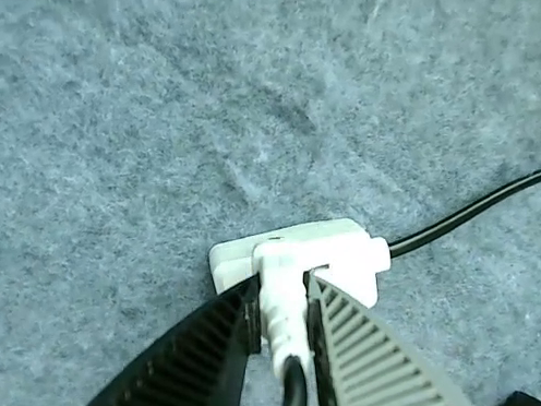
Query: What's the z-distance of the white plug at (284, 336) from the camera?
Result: Approx. 114 millimeters.
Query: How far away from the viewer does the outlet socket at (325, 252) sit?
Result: Approx. 145 millimeters.
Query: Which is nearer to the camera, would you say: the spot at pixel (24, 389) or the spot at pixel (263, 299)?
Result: The spot at pixel (263, 299).
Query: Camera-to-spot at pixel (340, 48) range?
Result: Approx. 154 millimeters.
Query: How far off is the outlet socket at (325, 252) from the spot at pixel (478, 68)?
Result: Approx. 83 millimeters.
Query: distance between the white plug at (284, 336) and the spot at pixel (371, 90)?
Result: Approx. 87 millimeters.
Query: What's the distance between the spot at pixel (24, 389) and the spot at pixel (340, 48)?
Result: Approx. 149 millimeters.
